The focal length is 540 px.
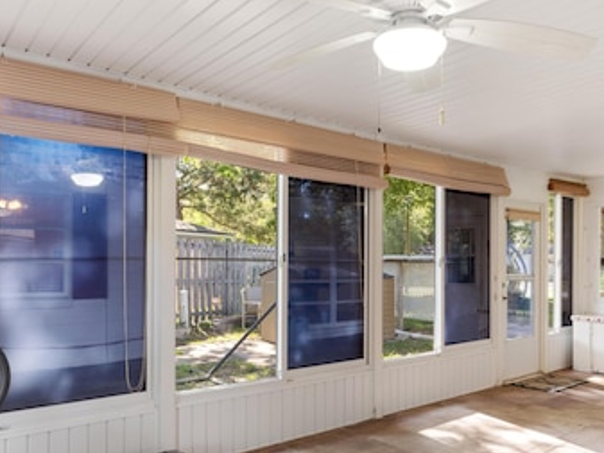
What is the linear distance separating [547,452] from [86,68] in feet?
12.9

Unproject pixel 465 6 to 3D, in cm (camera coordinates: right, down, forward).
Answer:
(54, -72, 183)

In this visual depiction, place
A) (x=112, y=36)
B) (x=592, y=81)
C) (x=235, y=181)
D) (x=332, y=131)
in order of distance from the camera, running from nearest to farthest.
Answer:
(x=112, y=36) → (x=592, y=81) → (x=332, y=131) → (x=235, y=181)

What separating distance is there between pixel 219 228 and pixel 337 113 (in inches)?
65.7

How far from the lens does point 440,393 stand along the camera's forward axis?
202 inches

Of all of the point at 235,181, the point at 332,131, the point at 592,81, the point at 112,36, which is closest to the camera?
the point at 112,36

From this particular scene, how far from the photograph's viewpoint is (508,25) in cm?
194

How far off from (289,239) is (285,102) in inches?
38.8

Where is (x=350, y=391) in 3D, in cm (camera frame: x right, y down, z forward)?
(40, 137, 440)

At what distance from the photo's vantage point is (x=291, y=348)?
4086 mm

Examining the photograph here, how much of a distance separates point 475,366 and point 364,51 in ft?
12.5

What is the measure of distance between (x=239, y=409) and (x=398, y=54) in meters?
2.69

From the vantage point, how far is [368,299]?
4.55 meters

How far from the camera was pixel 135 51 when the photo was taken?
3024 millimetres

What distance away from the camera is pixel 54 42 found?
2916 mm

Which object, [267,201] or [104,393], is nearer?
[104,393]

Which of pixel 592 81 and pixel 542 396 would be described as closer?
pixel 592 81

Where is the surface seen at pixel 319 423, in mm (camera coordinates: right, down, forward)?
(144, 1564, 4190)

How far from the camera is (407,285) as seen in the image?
5.42 metres

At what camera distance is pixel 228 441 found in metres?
3.66

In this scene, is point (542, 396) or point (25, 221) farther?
point (542, 396)

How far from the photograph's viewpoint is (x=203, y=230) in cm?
472

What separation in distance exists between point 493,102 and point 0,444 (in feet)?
12.1
